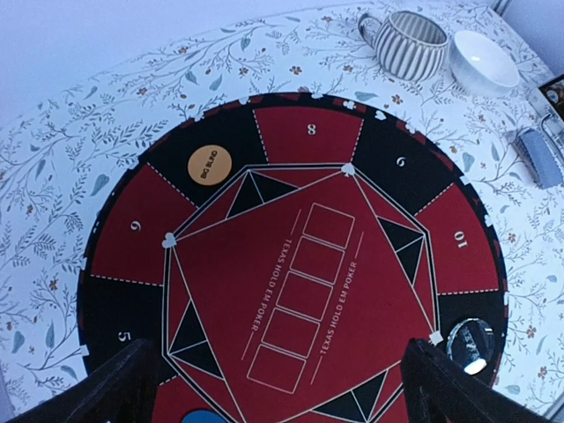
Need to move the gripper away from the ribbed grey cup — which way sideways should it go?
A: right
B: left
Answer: B: left
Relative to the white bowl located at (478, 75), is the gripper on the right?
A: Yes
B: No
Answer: B: No
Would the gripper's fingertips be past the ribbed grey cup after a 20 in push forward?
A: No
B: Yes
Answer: B: Yes
